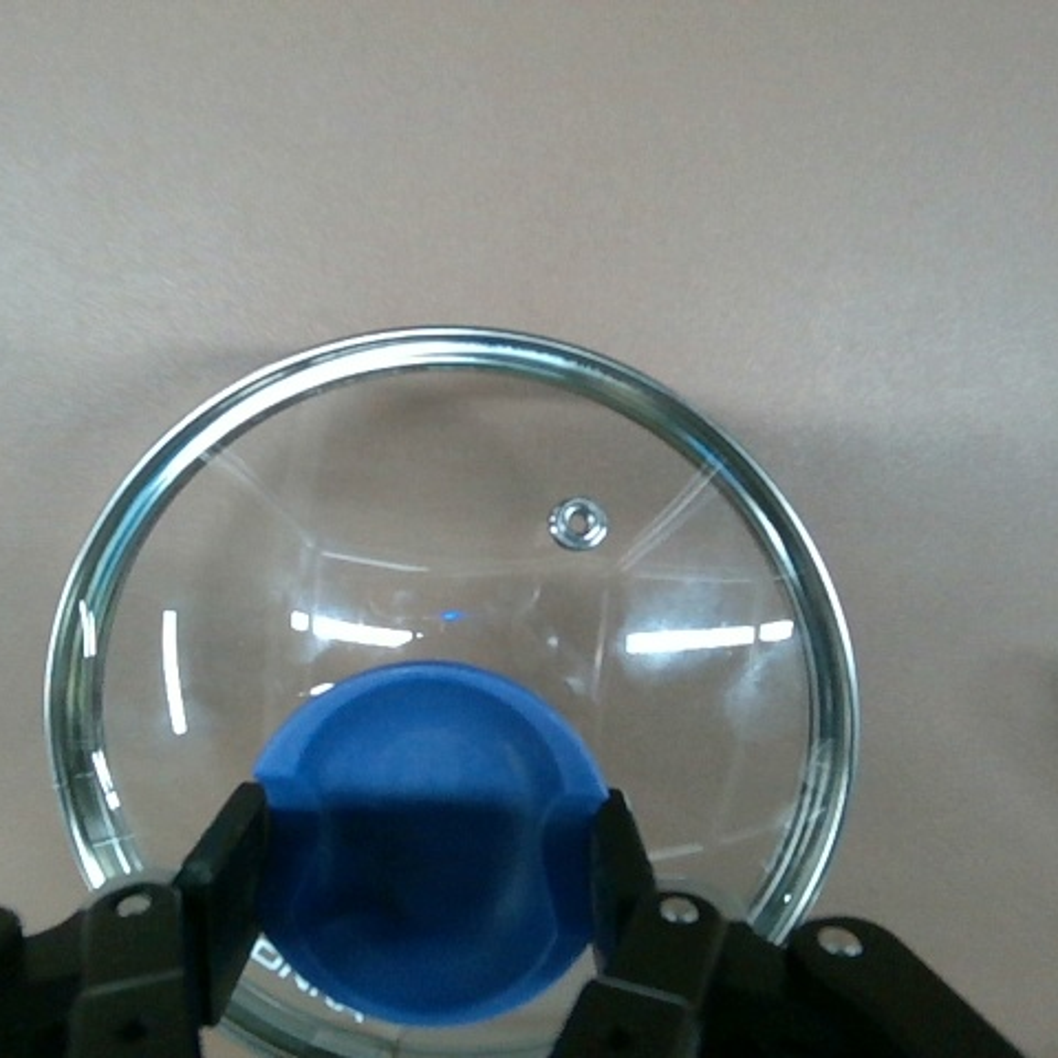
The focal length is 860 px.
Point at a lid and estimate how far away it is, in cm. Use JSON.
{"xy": [503, 505], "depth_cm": 25.0}
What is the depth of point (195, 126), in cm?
22.7
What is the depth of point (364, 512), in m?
0.25
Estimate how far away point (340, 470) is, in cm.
24.3
